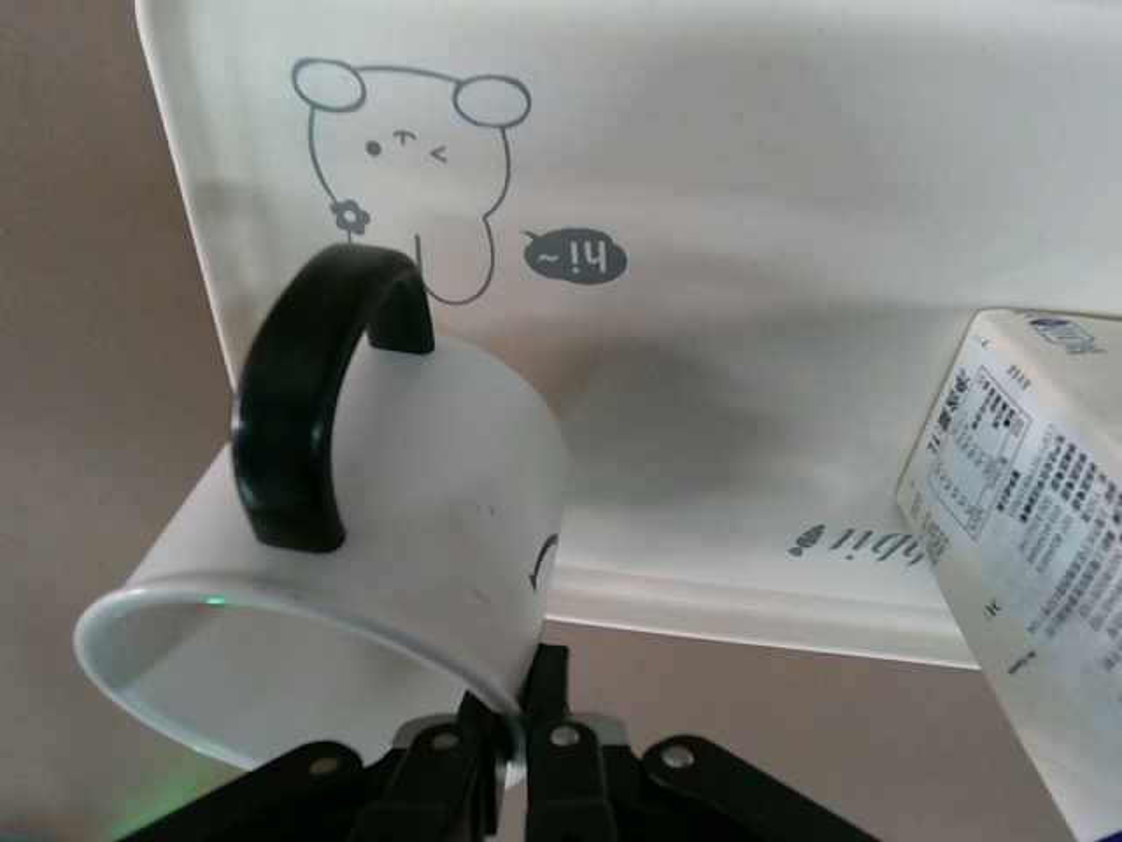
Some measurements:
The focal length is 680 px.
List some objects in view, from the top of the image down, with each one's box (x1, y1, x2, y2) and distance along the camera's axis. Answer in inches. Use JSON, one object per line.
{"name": "white tray", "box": [138, 0, 1122, 665], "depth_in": 7.3}
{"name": "white carton", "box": [898, 310, 1122, 840], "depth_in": 6.6}

